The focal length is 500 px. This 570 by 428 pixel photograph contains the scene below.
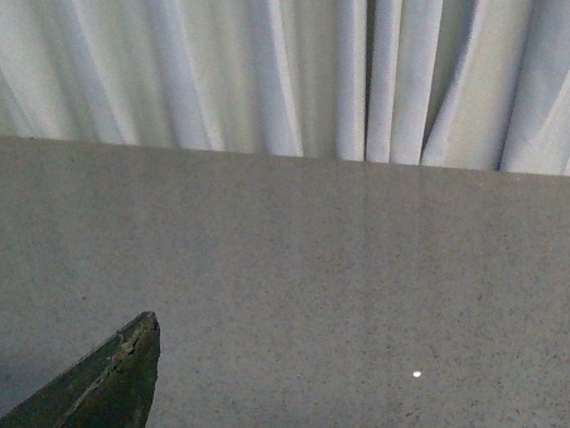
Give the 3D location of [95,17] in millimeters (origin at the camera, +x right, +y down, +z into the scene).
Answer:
(-245, -255, 670)

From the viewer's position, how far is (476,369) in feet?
1.196

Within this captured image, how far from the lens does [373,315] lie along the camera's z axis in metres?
0.424

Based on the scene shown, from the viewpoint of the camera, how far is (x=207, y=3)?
2.069ft

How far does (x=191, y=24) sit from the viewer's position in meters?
0.638

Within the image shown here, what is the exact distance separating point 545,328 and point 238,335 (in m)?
0.251

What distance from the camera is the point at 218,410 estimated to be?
1.175ft

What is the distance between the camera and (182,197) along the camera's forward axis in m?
0.625

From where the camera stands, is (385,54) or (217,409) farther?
(385,54)

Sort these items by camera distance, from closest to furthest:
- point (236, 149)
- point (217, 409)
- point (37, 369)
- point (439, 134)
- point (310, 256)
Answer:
point (217, 409)
point (37, 369)
point (310, 256)
point (439, 134)
point (236, 149)

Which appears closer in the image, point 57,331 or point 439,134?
point 57,331

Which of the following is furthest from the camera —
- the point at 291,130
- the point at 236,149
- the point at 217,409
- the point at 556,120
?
the point at 236,149

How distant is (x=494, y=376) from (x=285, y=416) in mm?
156

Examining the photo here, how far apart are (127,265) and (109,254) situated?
0.033 meters

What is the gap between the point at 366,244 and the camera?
0.513 meters

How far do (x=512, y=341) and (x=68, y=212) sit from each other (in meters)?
0.499

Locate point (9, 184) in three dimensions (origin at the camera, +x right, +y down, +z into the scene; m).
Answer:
(-0.358, -0.038, 0.684)

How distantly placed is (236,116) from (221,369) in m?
0.404

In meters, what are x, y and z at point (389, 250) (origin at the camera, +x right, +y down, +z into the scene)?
(0.105, 0.037, 0.499)

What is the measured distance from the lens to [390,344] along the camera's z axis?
39.5 centimetres

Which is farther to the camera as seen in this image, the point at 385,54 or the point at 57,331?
the point at 385,54

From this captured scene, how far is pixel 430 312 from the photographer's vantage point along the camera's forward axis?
16.56 inches

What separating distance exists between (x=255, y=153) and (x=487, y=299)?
1.302ft
